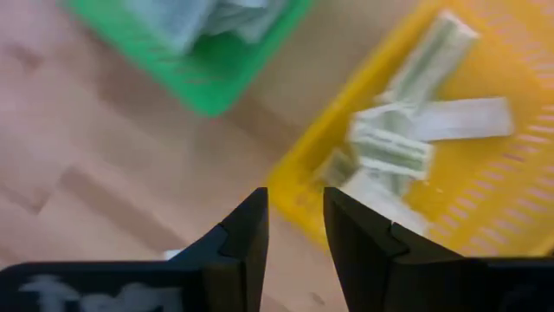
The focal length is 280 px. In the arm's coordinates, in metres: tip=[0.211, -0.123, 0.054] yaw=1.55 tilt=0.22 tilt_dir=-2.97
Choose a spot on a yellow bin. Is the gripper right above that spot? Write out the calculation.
Yellow bin: at (485, 187)
Spot straight below the gripper: (297, 174)
Gap right in the picture ≈ 0.108 m
Gap up in the picture ≈ -0.007 m
Picture right, in the arm's axes = (cos(yaw), sin(yaw)) = (cos(1.55), sin(1.55)) = (0.021, 1.000)
Picture up, in the arm's axes = (-sin(yaw), cos(yaw)) = (-1.000, 0.021)
Move = gap right × picture right + gap up × picture up = 0.108 × (0.021, 1.000) + (-0.007) × (-1.000, 0.021) = (0.009, 0.108) m
Goal = tip + move = (0.211, -0.123) + (0.009, 0.108) = (0.220, -0.015) m
Length of the move = √(0.009² + 0.108²) = 0.108 m
Lined up (within 0.02 m)? 0.108 ≥ 0.02, so no
